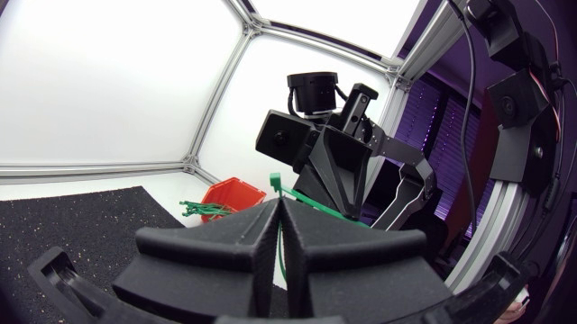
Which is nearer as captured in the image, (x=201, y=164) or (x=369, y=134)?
(x=369, y=134)

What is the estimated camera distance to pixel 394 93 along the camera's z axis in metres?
0.702

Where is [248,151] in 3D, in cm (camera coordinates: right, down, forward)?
(-13.7, 2.1, 88.1)

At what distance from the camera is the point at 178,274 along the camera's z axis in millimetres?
35

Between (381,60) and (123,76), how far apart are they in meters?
0.932

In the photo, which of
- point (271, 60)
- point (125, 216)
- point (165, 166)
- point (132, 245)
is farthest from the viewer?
point (271, 60)

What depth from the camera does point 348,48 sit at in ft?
2.639

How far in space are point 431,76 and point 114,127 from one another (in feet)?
10.459

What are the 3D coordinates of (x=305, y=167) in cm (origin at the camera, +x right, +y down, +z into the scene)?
(2.2, 1.8, 17.5)

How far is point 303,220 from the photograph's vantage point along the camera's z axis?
0.211ft

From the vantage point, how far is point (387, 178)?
181.1 cm

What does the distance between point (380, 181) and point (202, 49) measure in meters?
1.866

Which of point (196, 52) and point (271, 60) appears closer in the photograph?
point (196, 52)

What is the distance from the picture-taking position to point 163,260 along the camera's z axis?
1.46 inches

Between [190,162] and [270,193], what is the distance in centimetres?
41.0

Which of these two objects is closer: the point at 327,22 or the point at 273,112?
the point at 273,112

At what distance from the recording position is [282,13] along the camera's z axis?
70.3cm

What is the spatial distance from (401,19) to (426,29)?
0.090 meters

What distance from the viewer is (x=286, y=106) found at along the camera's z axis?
844 mm

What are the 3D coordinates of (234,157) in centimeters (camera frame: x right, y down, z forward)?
(-20.1, 4.9, 89.6)

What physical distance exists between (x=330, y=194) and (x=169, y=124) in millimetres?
789

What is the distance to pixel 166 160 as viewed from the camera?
31.65 inches

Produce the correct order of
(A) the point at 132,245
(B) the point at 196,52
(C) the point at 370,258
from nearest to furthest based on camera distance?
(C) the point at 370,258 < (A) the point at 132,245 < (B) the point at 196,52
